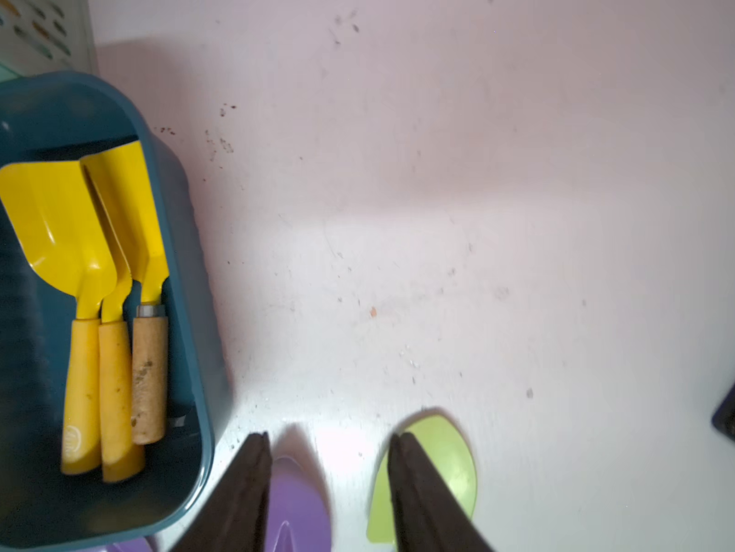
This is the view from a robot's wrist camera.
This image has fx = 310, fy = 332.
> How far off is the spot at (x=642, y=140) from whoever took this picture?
Depth: 9.7 inches.
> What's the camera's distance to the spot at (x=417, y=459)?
The spot at (x=417, y=459) sits about 3.2 inches away.
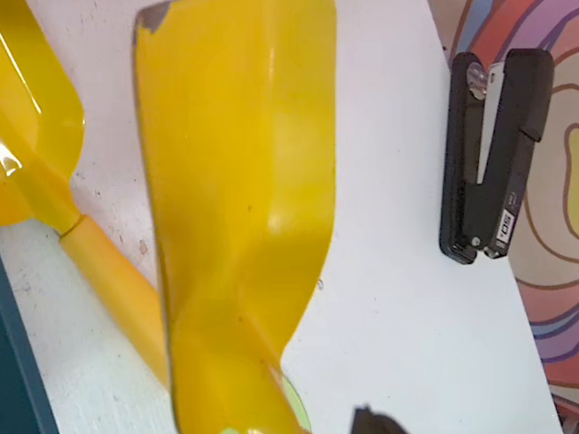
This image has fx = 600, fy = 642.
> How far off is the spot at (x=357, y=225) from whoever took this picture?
Depth: 15.9 inches.
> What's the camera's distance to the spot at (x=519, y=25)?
The spot at (x=519, y=25) sits about 20.3 inches away.
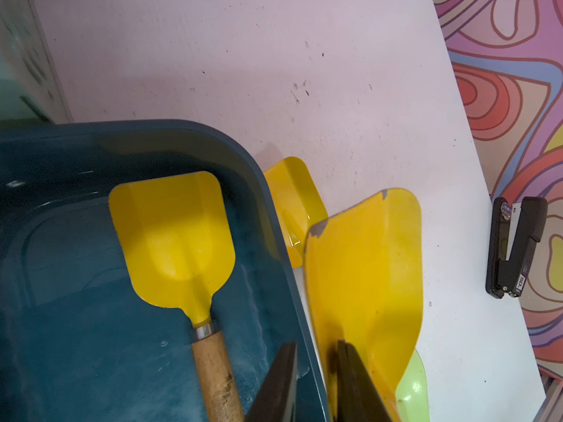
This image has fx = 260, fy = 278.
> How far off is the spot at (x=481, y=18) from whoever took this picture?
Depth: 15.4 inches.
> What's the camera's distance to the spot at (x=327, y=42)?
The spot at (x=327, y=42) sits about 11.6 inches away.
